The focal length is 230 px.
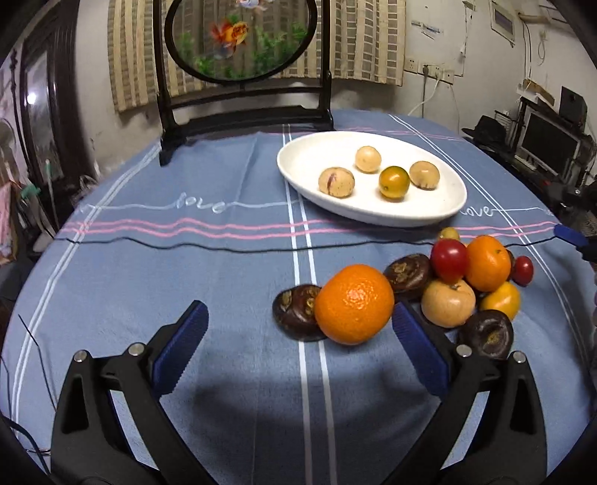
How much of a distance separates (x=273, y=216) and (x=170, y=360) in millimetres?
187

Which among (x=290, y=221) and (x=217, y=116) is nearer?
(x=290, y=221)

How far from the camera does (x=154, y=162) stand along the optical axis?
376mm

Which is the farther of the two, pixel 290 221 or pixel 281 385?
pixel 290 221

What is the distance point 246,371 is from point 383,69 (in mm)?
1154

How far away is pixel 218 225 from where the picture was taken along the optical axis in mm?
229

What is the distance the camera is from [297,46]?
342 mm

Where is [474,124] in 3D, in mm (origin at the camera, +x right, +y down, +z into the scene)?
(1130, -717, 1011)

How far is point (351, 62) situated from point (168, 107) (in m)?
0.82

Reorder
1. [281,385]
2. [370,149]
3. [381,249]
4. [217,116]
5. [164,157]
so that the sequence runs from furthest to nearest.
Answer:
[217,116]
[164,157]
[370,149]
[381,249]
[281,385]

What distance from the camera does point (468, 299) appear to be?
125 millimetres

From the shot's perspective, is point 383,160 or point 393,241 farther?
point 383,160

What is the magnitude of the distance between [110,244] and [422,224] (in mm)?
340

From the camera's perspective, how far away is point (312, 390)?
0.12 metres

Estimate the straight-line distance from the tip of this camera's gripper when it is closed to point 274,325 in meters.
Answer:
0.04

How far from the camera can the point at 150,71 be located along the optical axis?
2.318ft

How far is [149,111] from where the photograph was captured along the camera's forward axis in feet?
2.96

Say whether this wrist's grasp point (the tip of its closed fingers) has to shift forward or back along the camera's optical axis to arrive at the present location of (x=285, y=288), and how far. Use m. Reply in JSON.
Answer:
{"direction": "forward", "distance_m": 0.044}

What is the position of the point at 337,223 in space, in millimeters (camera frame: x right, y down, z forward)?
(40, -13, 232)

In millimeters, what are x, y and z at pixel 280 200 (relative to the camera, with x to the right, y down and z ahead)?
(-20, -42, 265)

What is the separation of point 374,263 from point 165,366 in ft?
0.58

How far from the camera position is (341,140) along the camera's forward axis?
36.5cm

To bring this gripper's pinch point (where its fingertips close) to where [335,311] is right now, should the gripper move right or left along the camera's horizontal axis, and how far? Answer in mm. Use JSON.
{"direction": "right", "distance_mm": 19}

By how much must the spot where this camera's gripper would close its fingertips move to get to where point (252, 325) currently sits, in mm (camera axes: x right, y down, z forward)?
(-32, 27, 20)

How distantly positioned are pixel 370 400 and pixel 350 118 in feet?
1.95

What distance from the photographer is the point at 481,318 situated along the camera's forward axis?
0.374 feet

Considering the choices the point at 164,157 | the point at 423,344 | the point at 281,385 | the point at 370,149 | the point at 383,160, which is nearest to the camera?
the point at 423,344
